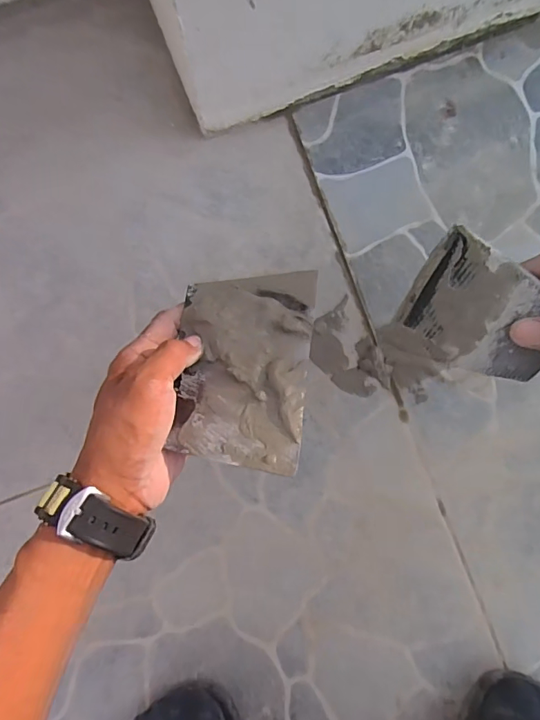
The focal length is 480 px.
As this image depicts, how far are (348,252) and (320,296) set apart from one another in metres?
0.05

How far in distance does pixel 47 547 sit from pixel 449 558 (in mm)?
336

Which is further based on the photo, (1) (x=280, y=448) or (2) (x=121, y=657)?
(2) (x=121, y=657)

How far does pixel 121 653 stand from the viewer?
0.41 meters

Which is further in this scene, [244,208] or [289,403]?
[244,208]

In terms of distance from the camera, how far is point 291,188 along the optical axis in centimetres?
44.5

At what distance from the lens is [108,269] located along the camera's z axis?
0.44 meters

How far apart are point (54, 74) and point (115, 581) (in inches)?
17.97

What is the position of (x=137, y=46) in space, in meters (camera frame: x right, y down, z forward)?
(-0.124, -0.292, 0.446)

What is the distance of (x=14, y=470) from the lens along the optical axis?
0.43m

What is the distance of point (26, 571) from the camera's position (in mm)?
249

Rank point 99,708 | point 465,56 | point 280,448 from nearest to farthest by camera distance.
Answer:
1. point 280,448
2. point 99,708
3. point 465,56

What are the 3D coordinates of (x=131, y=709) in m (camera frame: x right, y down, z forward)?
(-0.118, 0.298, 0.406)

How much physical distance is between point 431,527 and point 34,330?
1.322ft

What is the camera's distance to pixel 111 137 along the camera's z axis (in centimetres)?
43.9

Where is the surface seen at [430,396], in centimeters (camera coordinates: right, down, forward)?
(14.9, 3.4, 44.1)

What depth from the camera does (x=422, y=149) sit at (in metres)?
0.45

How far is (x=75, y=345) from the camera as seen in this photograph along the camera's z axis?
0.44 metres

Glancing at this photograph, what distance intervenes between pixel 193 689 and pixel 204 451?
243mm

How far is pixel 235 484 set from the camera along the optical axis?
1.410ft

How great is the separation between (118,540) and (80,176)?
33.1 centimetres

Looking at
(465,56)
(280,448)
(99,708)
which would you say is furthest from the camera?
(465,56)

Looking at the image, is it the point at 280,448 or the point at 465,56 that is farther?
the point at 465,56
